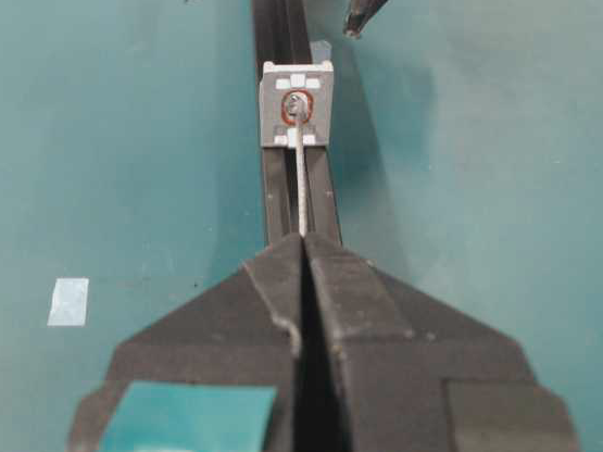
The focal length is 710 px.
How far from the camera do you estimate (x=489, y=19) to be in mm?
326

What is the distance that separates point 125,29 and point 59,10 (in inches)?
1.34

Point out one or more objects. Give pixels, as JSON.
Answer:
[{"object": "thin silver wire", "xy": [303, 186]}]

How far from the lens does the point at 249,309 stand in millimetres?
97

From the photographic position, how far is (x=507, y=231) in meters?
0.239

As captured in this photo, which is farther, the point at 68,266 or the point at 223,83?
the point at 223,83

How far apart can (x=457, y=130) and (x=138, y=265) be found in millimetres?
132

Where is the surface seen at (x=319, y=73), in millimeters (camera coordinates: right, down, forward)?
(5, -40, 187)

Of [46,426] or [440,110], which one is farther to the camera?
[440,110]

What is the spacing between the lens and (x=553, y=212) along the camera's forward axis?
247 millimetres

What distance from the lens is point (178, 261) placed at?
0.733ft

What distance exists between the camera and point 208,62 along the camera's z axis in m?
0.292

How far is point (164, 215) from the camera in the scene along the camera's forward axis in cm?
23.6

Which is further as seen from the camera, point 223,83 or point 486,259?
point 223,83

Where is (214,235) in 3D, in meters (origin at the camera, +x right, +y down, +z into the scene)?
(-0.029, 0.003, 0.231)

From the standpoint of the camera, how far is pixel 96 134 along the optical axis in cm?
26.0

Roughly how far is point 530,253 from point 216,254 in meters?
0.103

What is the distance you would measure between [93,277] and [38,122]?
79 millimetres
